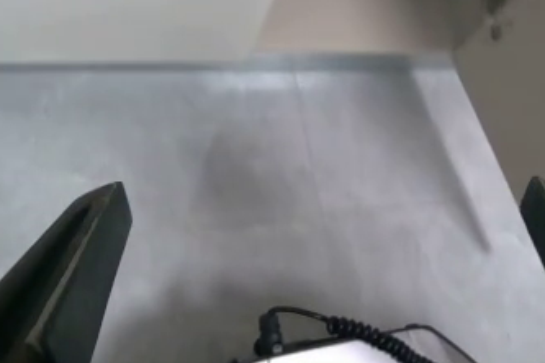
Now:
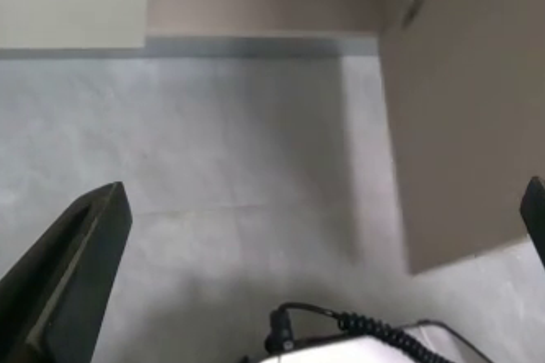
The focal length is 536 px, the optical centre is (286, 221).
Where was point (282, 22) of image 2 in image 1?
[371, 40]
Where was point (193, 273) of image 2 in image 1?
[285, 276]
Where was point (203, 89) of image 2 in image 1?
[287, 101]
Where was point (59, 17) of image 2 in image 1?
[183, 34]
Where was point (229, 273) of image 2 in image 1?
[317, 276]
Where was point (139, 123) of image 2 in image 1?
[231, 133]
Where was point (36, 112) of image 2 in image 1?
[138, 121]
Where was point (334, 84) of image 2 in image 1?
[404, 98]
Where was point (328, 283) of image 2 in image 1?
[405, 286]
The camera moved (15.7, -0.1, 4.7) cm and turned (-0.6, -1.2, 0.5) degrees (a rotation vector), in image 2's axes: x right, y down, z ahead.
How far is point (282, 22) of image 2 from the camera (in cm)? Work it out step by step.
Same point in image 1: (371, 40)
Lens distortion: small
Corrected for the turn = (371, 40) rotated by (0.6, 1.2, -0.5) degrees = (381, 32)
Disparity in x = 381 - 282 = 99 px
Pixels from centre = 381 - 286 = 95 px
Depth = (focal length · move right - pixels from centre · move ahead) / disparity = (536 · 15.7 - 95 · 4.7) / 99 = (8415.2 - 446.5) / 99 = 7968.7 / 99 = 80.5 cm
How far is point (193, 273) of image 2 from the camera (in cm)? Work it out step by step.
Same point in image 1: (285, 276)
Lens distortion: small
Corrected for the turn = (285, 276) rotated by (0.6, 1.2, -0.5) degrees = (297, 270)
Disparity in x = 297 - 193 = 104 px
Pixels from centre = 297 - 286 = 11 px
Depth = (focal length · move right - pixels from centre · move ahead) / disparity = (536 · 15.7 - 11 · 4.7) / 104 = (8415.2 - 51.7) / 104 = 8363.5 / 104 = 80.4 cm
